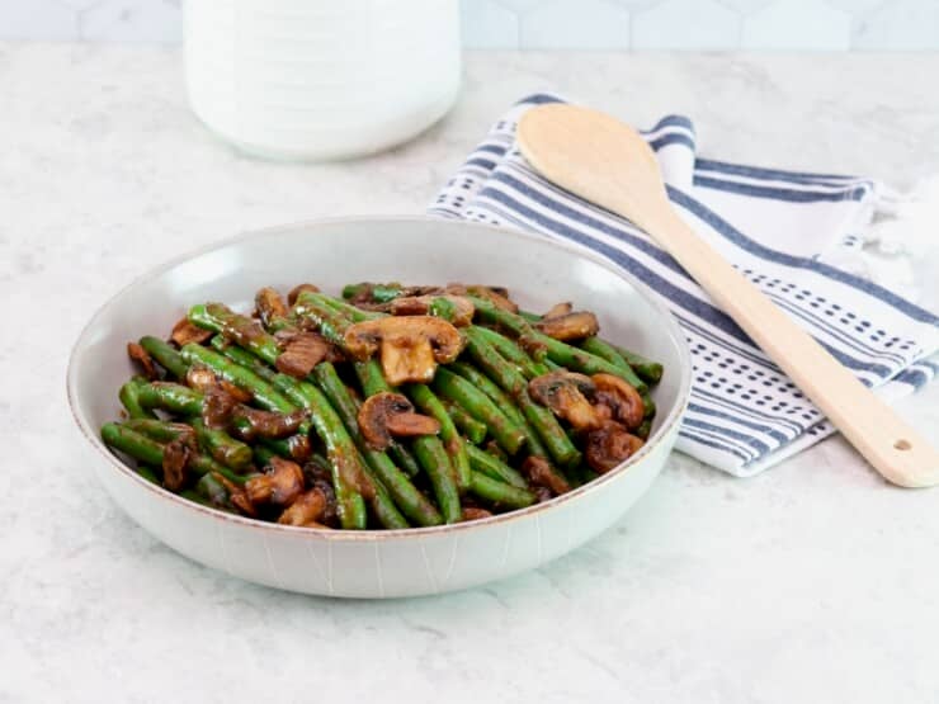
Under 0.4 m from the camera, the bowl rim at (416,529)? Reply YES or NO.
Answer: NO
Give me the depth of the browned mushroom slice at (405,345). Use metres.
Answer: 0.838 m
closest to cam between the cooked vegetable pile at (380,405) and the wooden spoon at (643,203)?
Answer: the cooked vegetable pile
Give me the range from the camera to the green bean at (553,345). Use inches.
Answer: 34.9 in
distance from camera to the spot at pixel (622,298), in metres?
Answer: 0.920 m
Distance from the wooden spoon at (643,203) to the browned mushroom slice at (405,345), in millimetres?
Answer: 215 mm
